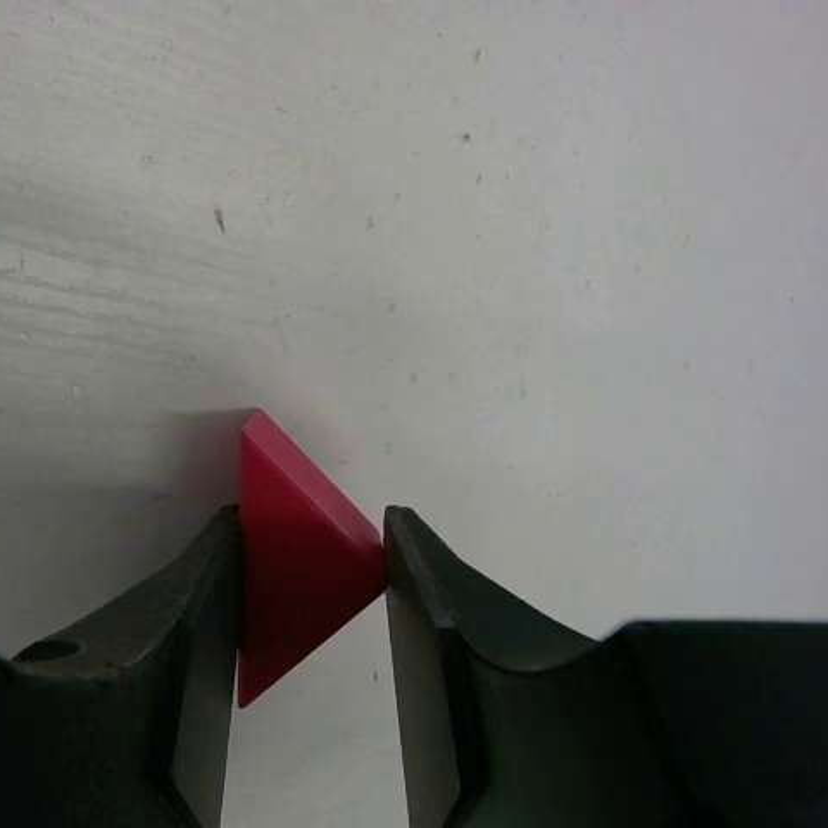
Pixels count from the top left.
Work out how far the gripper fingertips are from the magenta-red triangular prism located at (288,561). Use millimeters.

19 millimetres.

